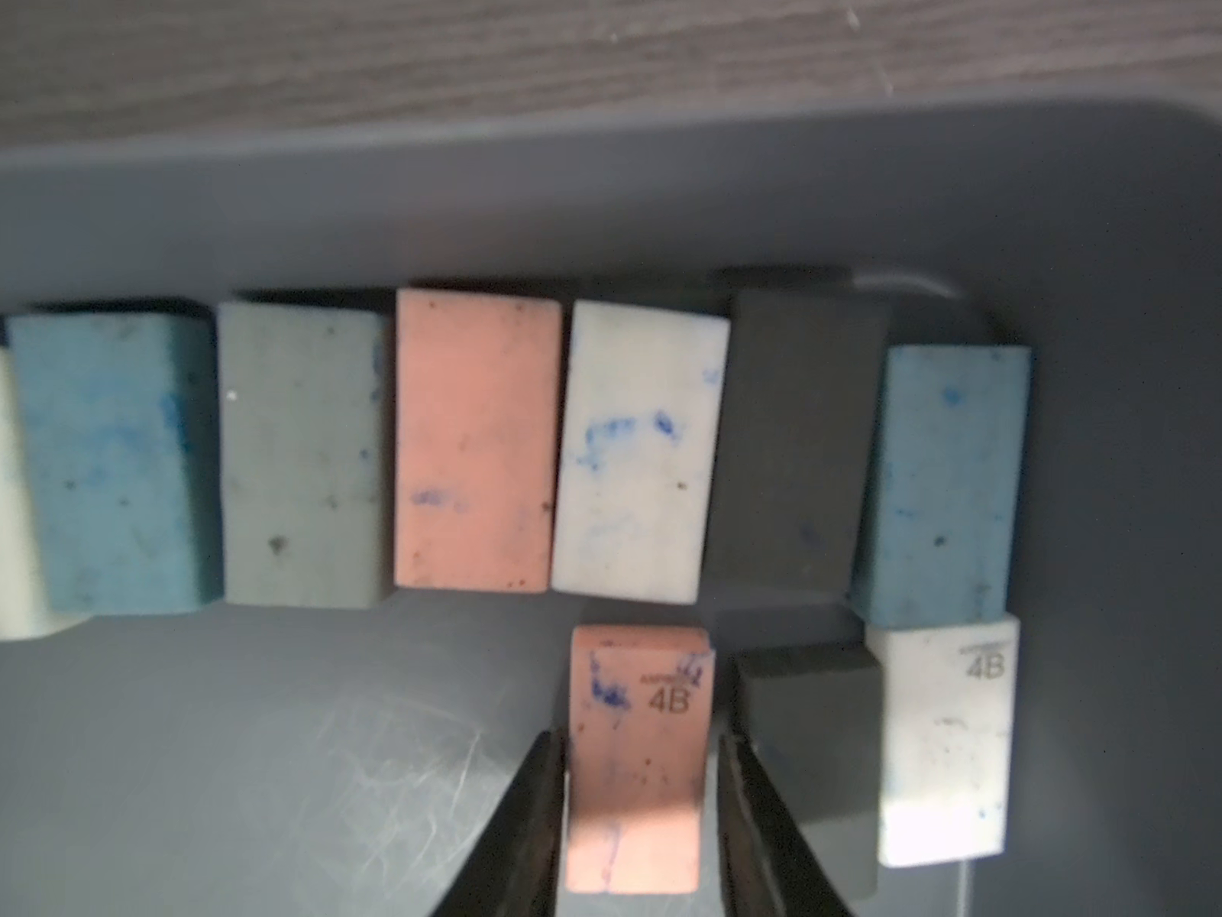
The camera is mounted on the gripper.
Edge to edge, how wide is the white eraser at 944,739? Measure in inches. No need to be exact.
approx. 1 inch
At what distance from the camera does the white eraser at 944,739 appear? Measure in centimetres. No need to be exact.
approx. 9 centimetres
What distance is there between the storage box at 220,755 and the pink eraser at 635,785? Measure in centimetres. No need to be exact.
approx. 8 centimetres
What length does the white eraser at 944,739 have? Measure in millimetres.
approx. 44 millimetres
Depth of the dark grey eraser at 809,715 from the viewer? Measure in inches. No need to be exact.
approx. 4 inches
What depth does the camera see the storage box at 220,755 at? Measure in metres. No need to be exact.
approx. 0.10 metres
